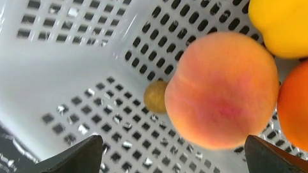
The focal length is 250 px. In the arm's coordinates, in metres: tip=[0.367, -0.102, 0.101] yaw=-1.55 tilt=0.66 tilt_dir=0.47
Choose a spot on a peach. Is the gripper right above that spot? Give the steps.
Peach: pixel (221, 90)
Going straight down, the gripper lands at: (182, 130)
Gap right in the picture: about 0.025 m
Gap up in the picture: about 0.028 m
Picture right, in the arm's axes = (cos(yaw), sin(yaw)) = (cos(-1.55), sin(-1.55)) = (0.021, -1.000)
Picture up, in the arm's axes = (-sin(yaw), cos(yaw)) = (1.000, 0.021)
Move = gap right * picture right + gap up * picture up = 0.025 * (0.021, -1.000) + 0.028 * (1.000, 0.021) = (0.029, -0.024) m
New position = tip + move = (0.367, -0.102) + (0.029, -0.024) = (0.396, -0.126) m
Length of the move = sqrt(0.029^2 + (-0.024)^2) = 0.038 m
Lined up (within 0.02 m)? 0.038 >= 0.02, so no
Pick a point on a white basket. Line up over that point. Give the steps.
White basket: pixel (65, 49)
Going straight down, the gripper lands at: (182, 130)
Gap right in the picture: about -0.096 m
Gap up in the picture: about 0.052 m
Picture right, in the arm's axes = (cos(yaw), sin(yaw)) = (cos(-1.55), sin(-1.55)) = (0.021, -1.000)
Picture up, in the arm's axes = (-sin(yaw), cos(yaw)) = (1.000, 0.021)
Move = gap right * picture right + gap up * picture up = -0.096 * (0.021, -1.000) + 0.052 * (1.000, 0.021) = (0.050, 0.097) m
New position = tip + move = (0.367, -0.102) + (0.050, 0.097) = (0.417, -0.005) m
Length of the move = sqrt(0.050^2 + 0.097^2) = 0.109 m
Lined up already (within 0.02 m)? 0.109 >= 0.02, so no
